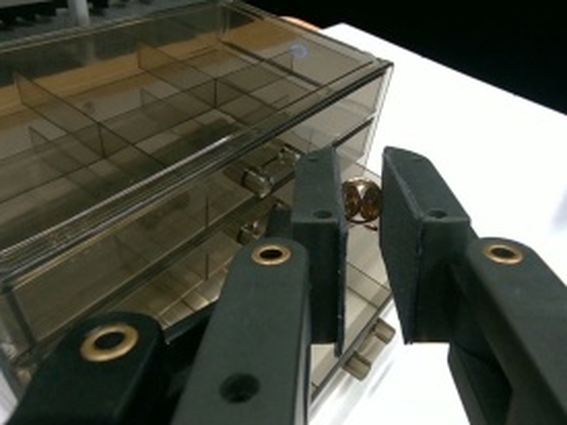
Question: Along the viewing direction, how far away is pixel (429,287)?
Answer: 8.0cm

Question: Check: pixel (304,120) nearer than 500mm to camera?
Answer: yes

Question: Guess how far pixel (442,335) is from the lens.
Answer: 8.5cm

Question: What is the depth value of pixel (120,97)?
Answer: 27.6cm

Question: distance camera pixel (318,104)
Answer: 21.4cm

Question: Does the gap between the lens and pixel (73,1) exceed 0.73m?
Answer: yes

